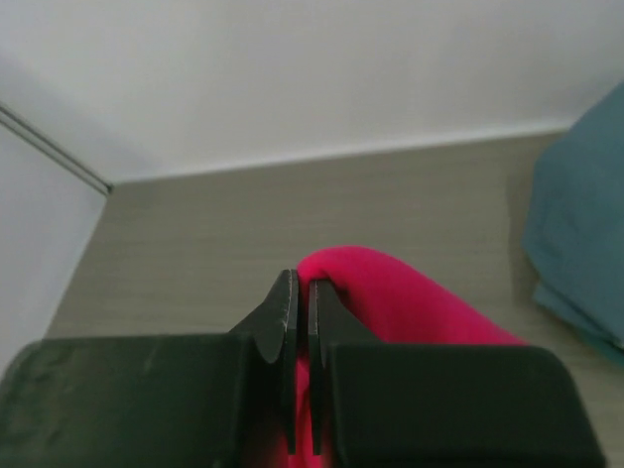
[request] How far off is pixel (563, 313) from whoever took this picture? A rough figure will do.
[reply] Roughly 368 millimetres.
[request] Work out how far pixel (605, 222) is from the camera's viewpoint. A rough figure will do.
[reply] Roughly 351 millimetres.
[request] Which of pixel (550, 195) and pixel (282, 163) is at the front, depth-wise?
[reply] Pixel (550, 195).
